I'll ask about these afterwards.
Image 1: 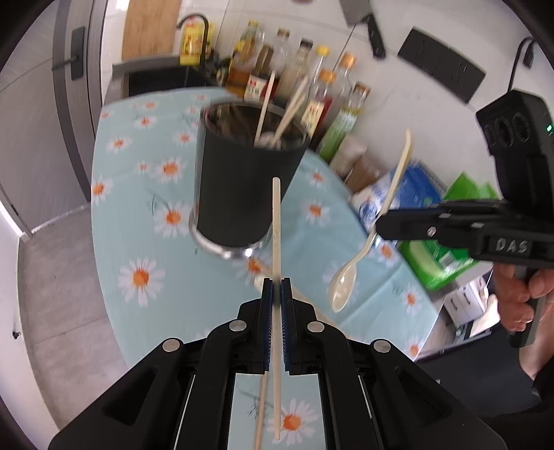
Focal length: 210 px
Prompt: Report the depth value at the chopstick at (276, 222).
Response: Close to 0.140 m.

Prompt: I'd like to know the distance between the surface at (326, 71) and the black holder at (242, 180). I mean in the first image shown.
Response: Around 0.341 m, point to point.

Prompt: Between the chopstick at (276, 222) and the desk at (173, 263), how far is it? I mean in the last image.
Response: Close to 0.172 m.

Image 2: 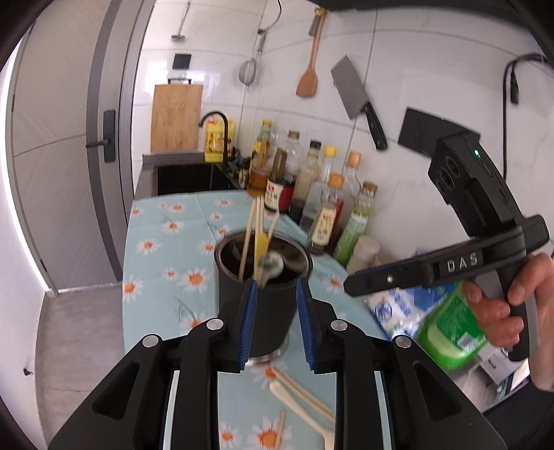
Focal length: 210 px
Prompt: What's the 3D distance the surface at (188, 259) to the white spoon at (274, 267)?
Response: About 0.238 m, straight-line.

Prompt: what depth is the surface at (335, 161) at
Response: Close to 0.551 m.

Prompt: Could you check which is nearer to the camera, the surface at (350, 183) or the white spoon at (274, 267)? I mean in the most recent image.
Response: Closer: the white spoon at (274, 267)

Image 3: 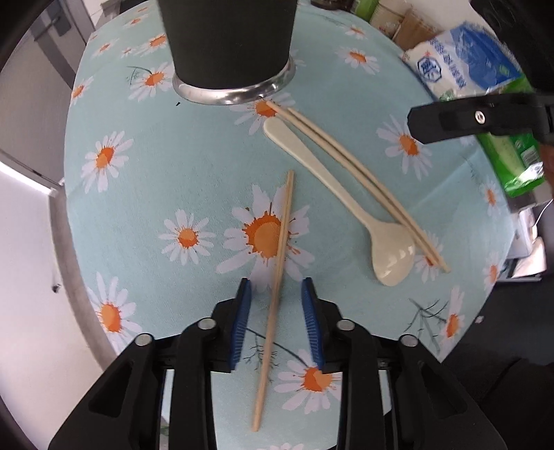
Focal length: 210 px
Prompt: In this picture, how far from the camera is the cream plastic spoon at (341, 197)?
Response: Around 0.143 m.

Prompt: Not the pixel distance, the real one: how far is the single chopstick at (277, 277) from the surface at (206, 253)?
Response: roughly 0.048 m

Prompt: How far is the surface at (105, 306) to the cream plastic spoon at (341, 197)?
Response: Somewhere around 0.195 m.

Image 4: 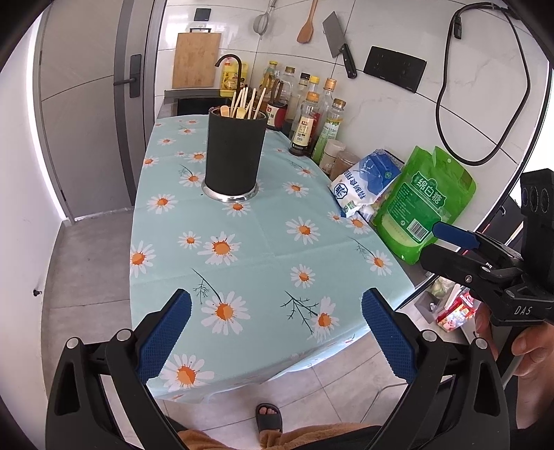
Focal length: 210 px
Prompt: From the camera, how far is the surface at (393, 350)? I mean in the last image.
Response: Roughly 0.071 m from the viewpoint.

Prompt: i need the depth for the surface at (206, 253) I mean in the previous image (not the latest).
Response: I'd estimate 0.131 m.

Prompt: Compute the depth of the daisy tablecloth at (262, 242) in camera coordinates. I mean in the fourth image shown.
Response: I'd estimate 0.356 m.

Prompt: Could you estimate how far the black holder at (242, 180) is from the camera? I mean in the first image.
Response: Around 0.178 m.

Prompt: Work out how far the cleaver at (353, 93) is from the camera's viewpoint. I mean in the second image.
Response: Close to 0.437 m.

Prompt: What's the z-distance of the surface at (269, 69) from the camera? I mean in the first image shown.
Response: Maybe 0.468 m.

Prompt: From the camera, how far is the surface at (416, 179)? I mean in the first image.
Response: 0.335 m.

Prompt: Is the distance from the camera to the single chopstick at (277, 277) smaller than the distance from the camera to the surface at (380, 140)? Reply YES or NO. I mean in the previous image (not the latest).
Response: YES

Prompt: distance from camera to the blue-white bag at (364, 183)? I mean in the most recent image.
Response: 0.457 m from the camera.

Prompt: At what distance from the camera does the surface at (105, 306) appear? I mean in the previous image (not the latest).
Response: The camera is 0.116 m from the surface at (105, 306).

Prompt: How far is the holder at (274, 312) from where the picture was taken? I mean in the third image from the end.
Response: It's roughly 0.207 m from the lens.

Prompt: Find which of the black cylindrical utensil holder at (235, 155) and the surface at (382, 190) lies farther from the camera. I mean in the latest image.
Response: Farther: the surface at (382, 190)

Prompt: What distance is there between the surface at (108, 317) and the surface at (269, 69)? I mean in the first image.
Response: About 0.647 m.

